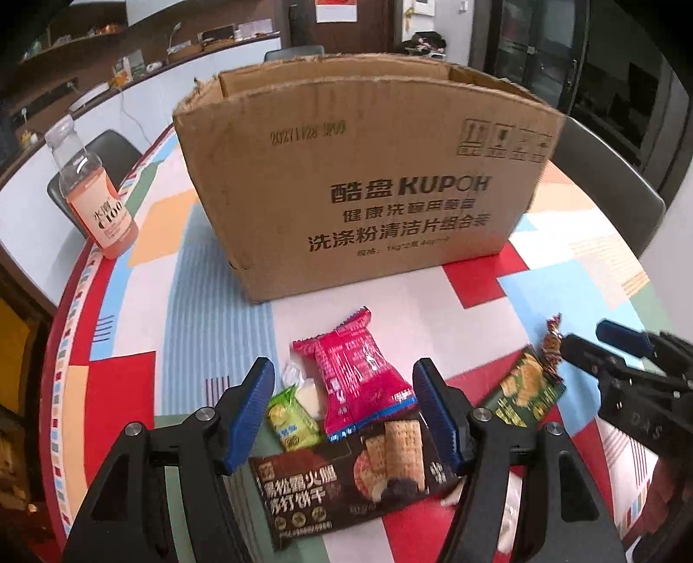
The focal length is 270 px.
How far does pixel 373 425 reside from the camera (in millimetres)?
135

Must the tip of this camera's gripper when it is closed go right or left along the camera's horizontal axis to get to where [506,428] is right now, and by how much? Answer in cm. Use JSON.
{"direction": "right", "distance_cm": 5.2}

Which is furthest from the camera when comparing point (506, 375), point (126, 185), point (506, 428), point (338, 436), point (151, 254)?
point (126, 185)

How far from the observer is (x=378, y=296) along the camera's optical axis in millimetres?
202

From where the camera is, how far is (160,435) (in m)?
0.063

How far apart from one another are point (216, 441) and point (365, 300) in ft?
0.494

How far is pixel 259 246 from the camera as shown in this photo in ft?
0.486

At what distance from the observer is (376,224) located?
15.6 cm

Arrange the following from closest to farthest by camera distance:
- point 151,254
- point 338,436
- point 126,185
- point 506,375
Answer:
point 338,436 < point 506,375 < point 151,254 < point 126,185

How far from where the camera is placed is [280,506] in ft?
0.354

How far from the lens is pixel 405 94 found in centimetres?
8.9

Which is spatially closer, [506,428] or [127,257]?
[506,428]

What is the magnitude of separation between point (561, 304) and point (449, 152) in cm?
18.8

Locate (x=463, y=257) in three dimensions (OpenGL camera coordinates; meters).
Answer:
(0.103, 0.032, -0.212)

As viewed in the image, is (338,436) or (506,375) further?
(506,375)

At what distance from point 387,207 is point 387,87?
0.071 metres

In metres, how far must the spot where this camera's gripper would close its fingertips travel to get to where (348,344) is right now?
0.020

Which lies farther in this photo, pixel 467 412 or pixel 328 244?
pixel 328 244

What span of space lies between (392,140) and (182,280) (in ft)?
0.697

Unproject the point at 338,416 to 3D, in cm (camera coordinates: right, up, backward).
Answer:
(-0.3, -6.8, -13.8)

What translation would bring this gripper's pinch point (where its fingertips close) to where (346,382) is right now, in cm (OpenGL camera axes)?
(0.2, -1.3, -0.9)

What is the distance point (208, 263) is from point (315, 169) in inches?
6.34

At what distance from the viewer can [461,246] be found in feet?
0.645

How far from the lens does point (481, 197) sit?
5.99 inches

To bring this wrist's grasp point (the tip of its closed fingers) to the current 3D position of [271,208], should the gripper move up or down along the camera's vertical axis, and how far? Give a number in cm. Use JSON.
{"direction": "up", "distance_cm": 7.9}

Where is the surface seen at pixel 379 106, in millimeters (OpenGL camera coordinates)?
(15, 81, -93)

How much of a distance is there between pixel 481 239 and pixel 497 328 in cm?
7.4
